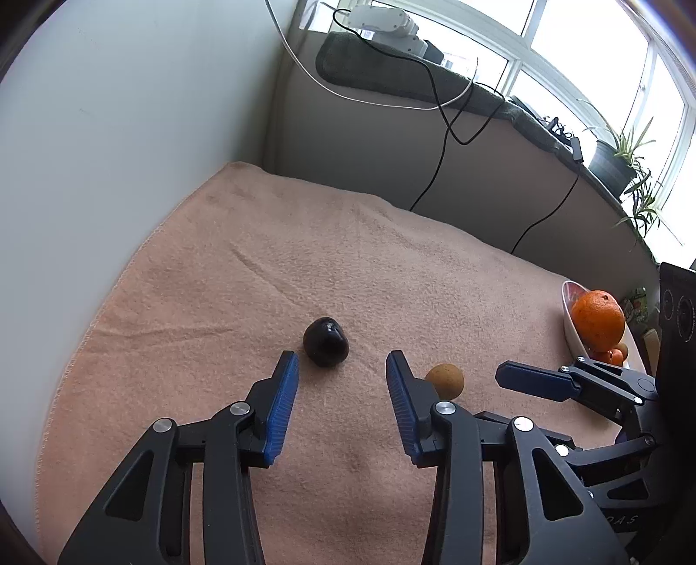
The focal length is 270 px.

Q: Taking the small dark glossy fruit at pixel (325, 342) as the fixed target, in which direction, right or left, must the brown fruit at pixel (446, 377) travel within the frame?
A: left
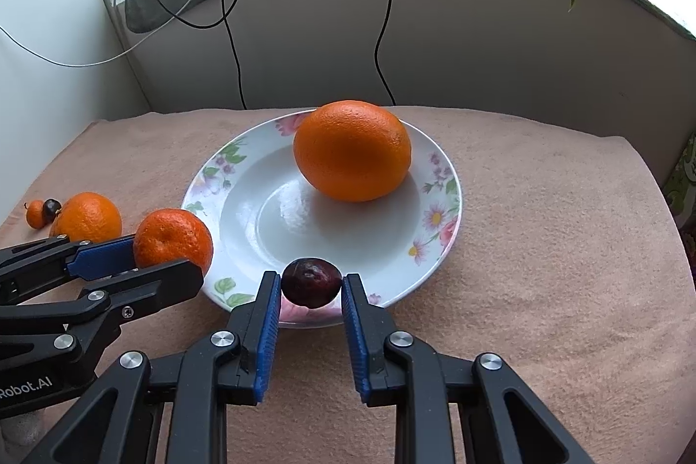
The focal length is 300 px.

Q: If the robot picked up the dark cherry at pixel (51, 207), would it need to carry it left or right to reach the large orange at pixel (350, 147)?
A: right
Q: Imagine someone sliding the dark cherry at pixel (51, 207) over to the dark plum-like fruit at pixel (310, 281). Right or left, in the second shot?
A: right
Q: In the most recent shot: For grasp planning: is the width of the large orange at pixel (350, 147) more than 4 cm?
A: yes
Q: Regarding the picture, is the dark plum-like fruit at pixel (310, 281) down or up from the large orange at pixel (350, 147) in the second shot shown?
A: down
